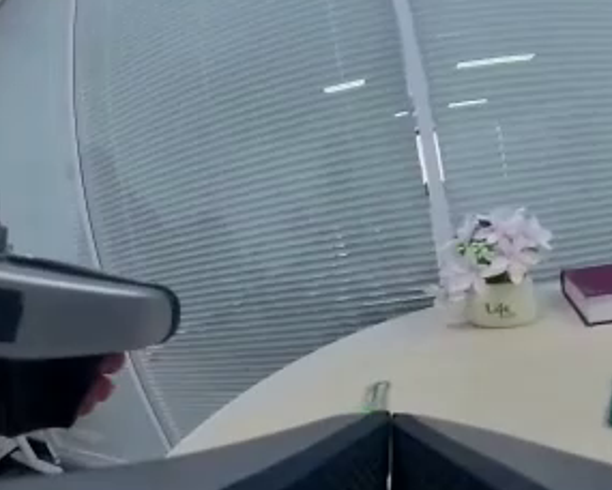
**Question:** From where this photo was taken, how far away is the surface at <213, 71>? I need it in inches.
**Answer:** 33.5 in

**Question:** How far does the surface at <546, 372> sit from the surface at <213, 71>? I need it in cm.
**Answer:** 99.8 cm

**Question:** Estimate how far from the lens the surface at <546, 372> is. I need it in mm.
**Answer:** 308 mm

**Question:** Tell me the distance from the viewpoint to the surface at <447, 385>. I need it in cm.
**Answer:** 35.8 cm

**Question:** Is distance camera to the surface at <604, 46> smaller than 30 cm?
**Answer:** no

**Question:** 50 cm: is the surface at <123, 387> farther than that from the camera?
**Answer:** yes

